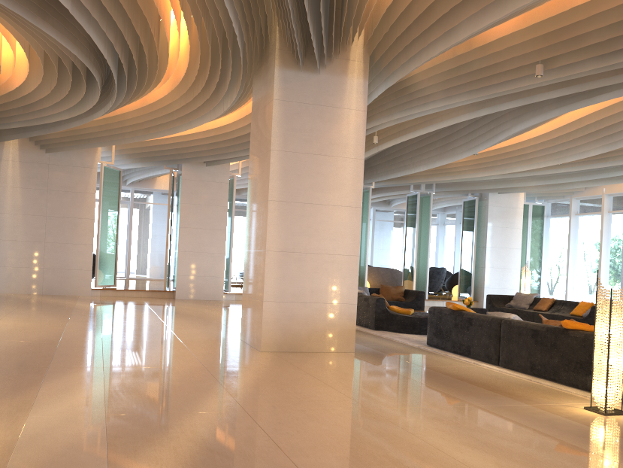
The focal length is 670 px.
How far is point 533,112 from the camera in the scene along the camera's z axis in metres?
10.5

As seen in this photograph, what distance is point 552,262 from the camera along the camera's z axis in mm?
21255

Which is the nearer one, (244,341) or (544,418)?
(544,418)

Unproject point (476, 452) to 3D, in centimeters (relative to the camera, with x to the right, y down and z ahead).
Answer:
(104, 137, 410)

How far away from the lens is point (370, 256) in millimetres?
27079

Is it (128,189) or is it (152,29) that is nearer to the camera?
(152,29)

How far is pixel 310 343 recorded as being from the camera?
839 cm

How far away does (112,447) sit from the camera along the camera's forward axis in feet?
12.7

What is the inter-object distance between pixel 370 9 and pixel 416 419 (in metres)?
4.80

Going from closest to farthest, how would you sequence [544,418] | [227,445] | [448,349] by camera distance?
[227,445] → [544,418] → [448,349]

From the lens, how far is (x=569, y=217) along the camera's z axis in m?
20.3

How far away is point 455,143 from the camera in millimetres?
13825

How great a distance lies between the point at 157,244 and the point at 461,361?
59.8ft

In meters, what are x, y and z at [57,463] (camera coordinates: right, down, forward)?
(-1.35, 1.22, 3.53)

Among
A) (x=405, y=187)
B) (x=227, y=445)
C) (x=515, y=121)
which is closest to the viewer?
(x=227, y=445)

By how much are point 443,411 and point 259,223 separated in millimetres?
4117

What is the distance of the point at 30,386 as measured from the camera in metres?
5.48

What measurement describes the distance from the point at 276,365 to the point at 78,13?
423 cm

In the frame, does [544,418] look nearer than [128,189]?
Yes

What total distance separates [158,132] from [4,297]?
532 cm

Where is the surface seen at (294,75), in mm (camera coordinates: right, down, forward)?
(-205, -1971, 8418)

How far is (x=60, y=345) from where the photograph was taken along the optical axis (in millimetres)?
7902

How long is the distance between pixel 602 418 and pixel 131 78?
8781 mm
